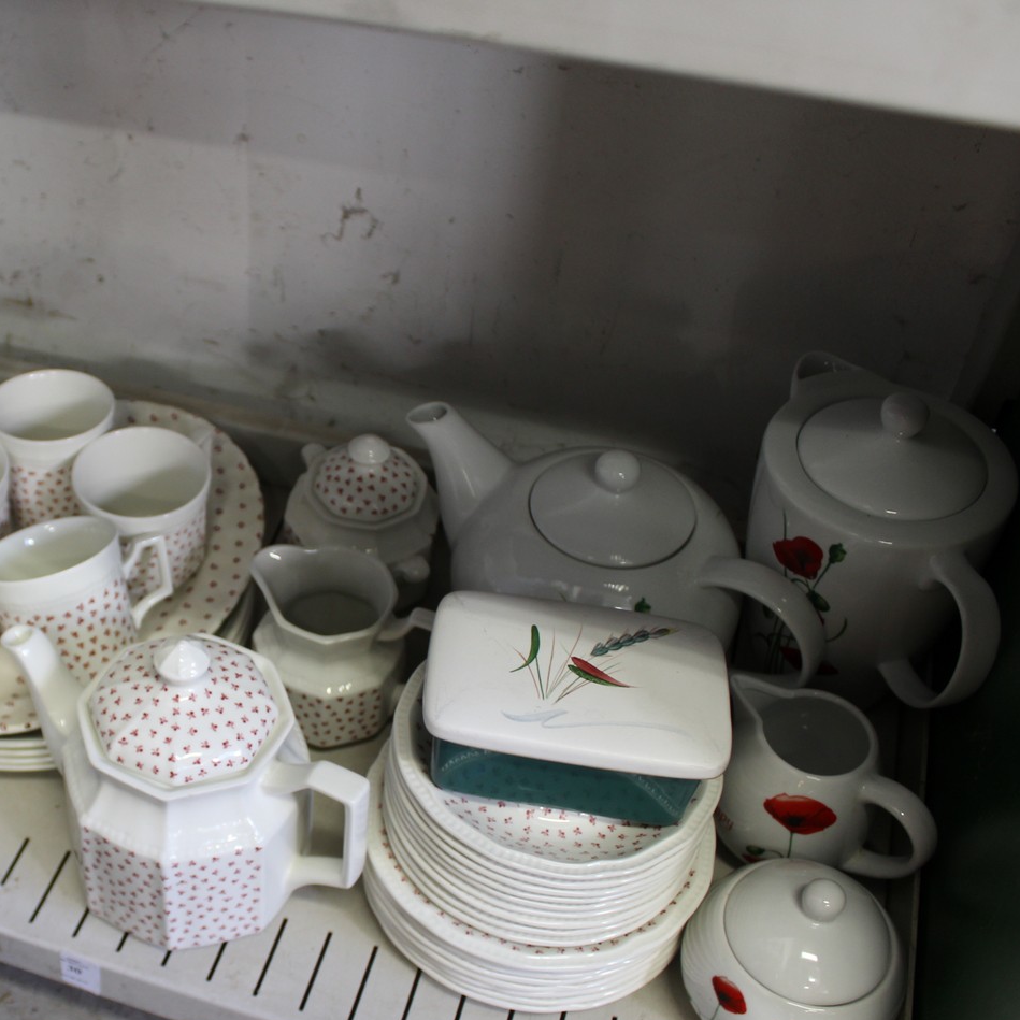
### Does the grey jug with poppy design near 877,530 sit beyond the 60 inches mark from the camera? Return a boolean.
false

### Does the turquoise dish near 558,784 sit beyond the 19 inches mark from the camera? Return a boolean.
true

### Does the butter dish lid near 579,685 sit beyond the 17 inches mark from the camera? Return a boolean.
true

